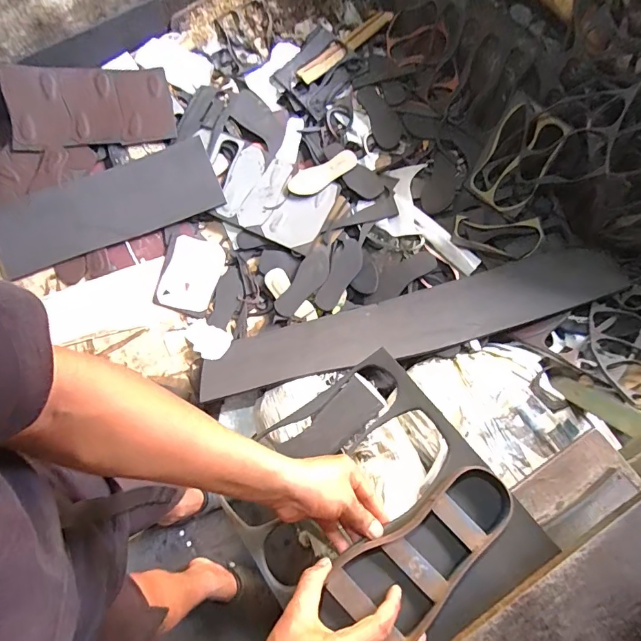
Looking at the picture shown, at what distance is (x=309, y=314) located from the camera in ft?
4.237

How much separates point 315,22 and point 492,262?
1017 millimetres

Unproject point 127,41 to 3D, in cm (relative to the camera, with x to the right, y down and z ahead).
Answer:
(-65.6, -95.0, 144.0)

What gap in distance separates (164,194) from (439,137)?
0.951m

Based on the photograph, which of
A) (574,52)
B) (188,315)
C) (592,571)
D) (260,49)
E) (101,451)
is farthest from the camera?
(260,49)

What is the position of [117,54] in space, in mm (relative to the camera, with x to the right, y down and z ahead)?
(-692, -909, 1448)

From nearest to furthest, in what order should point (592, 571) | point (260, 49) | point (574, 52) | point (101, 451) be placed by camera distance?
1. point (101, 451)
2. point (592, 571)
3. point (574, 52)
4. point (260, 49)

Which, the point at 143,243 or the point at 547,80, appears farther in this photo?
the point at 143,243

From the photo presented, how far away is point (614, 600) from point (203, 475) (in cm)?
39.7

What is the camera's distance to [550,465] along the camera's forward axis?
51.5 cm

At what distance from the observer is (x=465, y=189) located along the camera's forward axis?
4.166ft

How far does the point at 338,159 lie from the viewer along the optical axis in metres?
1.364

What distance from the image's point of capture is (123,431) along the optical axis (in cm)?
35.2

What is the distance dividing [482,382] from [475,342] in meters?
0.129

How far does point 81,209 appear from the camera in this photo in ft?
4.885

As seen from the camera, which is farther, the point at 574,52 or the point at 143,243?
the point at 143,243

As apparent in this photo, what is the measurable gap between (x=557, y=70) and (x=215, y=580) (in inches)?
60.71

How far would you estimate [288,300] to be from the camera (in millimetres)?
1312

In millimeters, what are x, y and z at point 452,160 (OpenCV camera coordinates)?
(407, -492, 1304)

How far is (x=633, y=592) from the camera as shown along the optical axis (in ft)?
1.287

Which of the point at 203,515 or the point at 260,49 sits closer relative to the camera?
the point at 203,515

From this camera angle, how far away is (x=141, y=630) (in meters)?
0.675

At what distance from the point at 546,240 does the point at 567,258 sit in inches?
3.02
